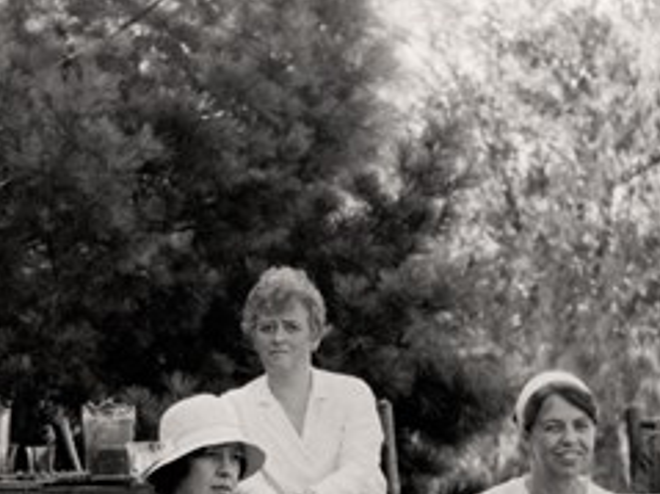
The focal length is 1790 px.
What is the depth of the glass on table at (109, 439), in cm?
570.9
